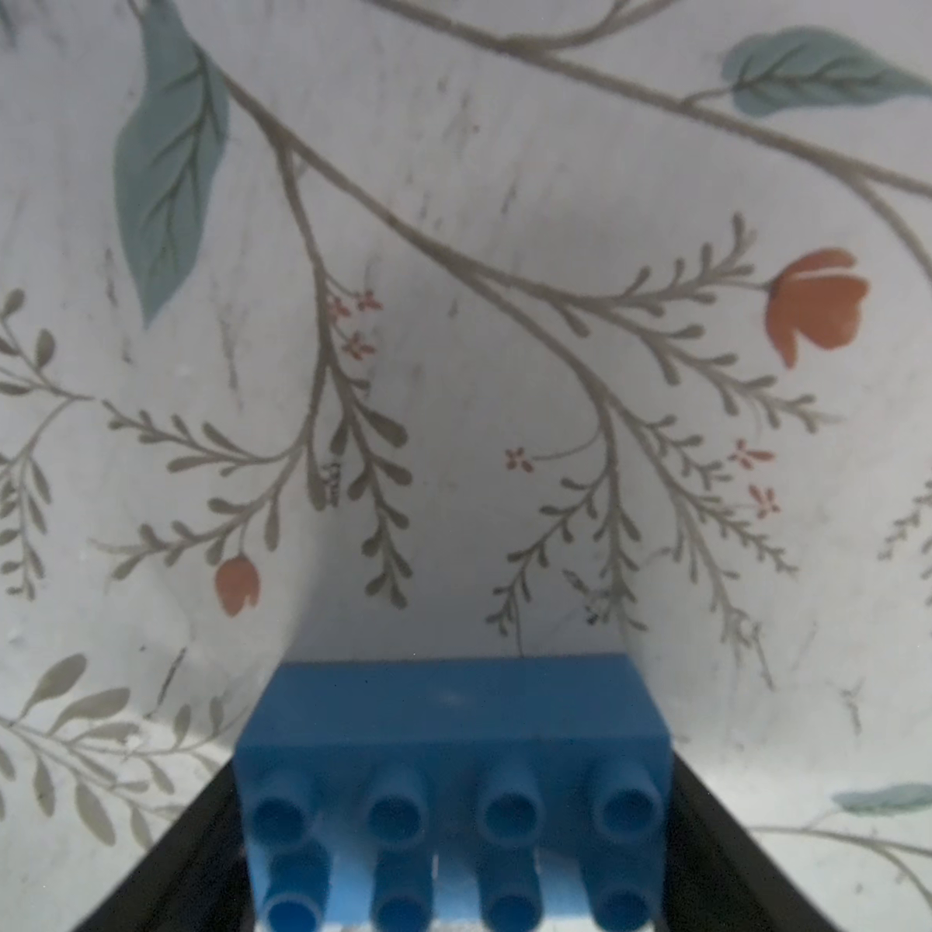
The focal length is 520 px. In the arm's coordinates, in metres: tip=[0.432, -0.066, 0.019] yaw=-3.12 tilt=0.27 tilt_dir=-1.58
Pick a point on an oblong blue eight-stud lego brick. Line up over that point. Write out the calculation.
Oblong blue eight-stud lego brick: pixel (455, 727)
Spot straight below the gripper: (451, 761)
Offset right in the image ≈ 0.000 m
Offset up in the image ≈ 0.017 m
Image right, in the arm's axes = (cos(yaw), sin(yaw)) = (cos(-3.12), sin(-3.12)) = (-1.000, -0.022)
Image up, in the arm's axes = (-sin(yaw), cos(yaw)) = (0.022, -1.000)
Move = offset right × image right + offset up × image up = 0.000 × (-1.000, -0.022) + 0.017 × (0.022, -1.000) = (0.000, -0.017) m
New position = tip + move = (0.432, -0.066) + (0.000, -0.017) = (0.432, -0.083) m
Distance to move = √(0.000² + (-0.017)²) = 0.017 m
Already lined up (within 0.02 m)? 0.017 < 0.02, so yes
